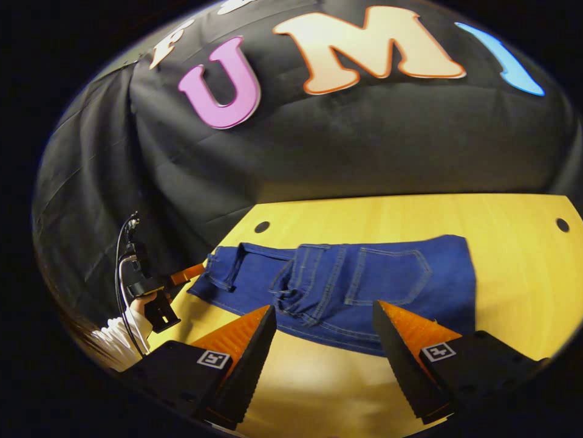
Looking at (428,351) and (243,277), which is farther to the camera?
(243,277)

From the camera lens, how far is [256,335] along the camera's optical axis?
0.324 ft

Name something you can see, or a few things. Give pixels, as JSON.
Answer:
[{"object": "worktop", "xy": [529, 274]}]

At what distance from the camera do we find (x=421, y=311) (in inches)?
7.74

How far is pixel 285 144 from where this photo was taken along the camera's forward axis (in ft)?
1.671

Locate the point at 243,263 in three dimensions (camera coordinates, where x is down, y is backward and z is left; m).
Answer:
(0.131, -0.499, 0.131)

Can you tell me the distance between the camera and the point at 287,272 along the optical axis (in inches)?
14.87

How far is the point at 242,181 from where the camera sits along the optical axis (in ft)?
2.260

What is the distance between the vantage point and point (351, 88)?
1.066 feet

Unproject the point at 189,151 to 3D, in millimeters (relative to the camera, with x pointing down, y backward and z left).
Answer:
(-301, -657, 418)

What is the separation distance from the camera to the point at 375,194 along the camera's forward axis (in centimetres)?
52.7

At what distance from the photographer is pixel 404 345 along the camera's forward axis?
0.227ft

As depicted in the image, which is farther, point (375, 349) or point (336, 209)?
point (336, 209)

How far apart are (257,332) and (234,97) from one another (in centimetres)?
60.5

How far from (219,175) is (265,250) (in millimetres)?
409

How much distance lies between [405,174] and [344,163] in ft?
0.551

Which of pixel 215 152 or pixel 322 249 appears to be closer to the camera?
pixel 322 249

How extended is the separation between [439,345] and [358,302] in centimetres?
22.4
